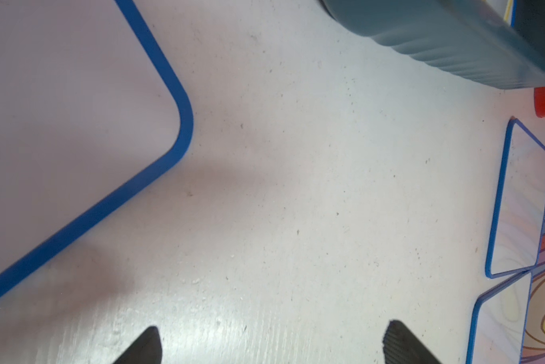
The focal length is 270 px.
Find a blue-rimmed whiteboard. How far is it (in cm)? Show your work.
Position in the image: (527, 159)
Edge pixels: (509, 274), (532, 134)
Size in the image = √((532 − 509)² + (274 − 134)²) = 142 px
Physical size ≈ 21.2 cm
Distance = focal length × physical size / size in the image = 270 × 21.2 / 142 = 40.3 cm
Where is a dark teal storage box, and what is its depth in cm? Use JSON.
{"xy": [407, 0], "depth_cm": 11.1}
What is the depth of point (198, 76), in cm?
11.6
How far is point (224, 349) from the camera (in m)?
0.138
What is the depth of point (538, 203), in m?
0.494
